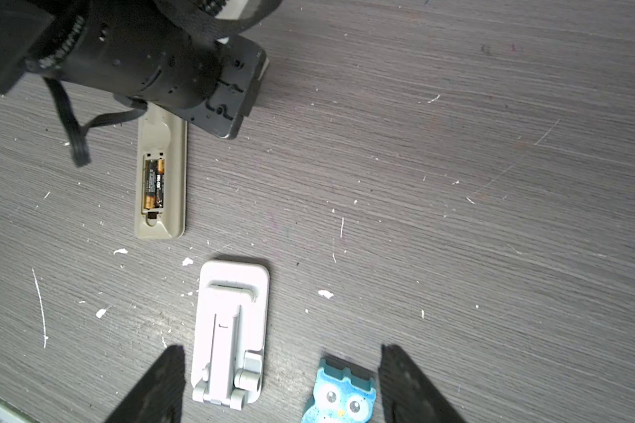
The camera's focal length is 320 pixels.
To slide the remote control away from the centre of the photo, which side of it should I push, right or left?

right

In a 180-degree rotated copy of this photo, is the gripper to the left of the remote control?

yes

